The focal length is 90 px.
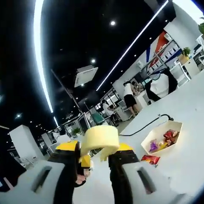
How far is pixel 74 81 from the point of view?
3.35m

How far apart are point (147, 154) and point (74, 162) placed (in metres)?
0.37

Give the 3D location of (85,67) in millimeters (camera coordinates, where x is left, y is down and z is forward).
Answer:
(568, -1260, 3082)

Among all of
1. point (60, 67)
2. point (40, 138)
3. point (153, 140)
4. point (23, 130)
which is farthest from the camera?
point (40, 138)

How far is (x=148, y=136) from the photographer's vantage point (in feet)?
1.26

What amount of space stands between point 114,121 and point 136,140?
4385 millimetres

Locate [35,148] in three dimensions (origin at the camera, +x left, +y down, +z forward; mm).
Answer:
(3752, 2766, 3560)

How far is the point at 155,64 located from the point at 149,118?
4.55m

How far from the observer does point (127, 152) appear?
0.08m

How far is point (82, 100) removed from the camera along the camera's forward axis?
213.1cm

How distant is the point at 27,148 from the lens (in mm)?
2885

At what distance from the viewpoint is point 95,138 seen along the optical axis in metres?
0.06

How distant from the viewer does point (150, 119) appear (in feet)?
2.04

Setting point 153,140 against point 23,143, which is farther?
point 23,143

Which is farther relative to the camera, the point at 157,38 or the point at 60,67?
the point at 157,38

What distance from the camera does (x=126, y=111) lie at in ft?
13.25

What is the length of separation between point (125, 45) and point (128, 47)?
30.2cm
